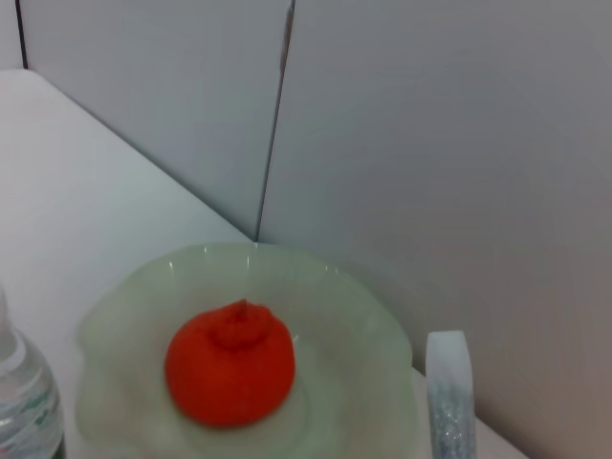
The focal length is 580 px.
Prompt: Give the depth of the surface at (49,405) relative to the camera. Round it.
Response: 26 cm

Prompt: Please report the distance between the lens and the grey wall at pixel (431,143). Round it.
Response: 38 cm

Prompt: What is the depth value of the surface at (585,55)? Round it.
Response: 30 cm

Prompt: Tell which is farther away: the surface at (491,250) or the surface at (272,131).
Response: The surface at (272,131)

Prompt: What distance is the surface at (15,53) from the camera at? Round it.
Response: 71 cm

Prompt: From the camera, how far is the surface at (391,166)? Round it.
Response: 41 cm

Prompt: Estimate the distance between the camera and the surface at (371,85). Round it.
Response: 40 cm

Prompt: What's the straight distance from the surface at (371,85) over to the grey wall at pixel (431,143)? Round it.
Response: 6 cm

